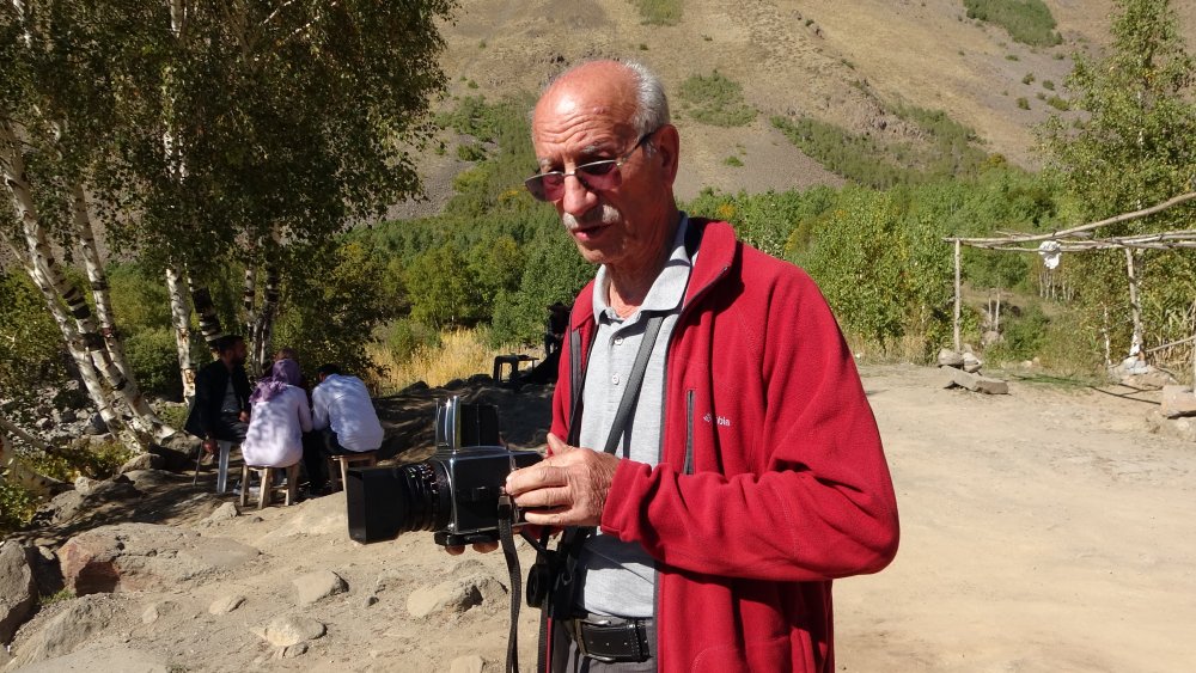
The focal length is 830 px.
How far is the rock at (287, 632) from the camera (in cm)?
419.1
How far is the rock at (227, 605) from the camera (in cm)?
465.6
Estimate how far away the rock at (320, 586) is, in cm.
474.2
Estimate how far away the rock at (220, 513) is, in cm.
686.3
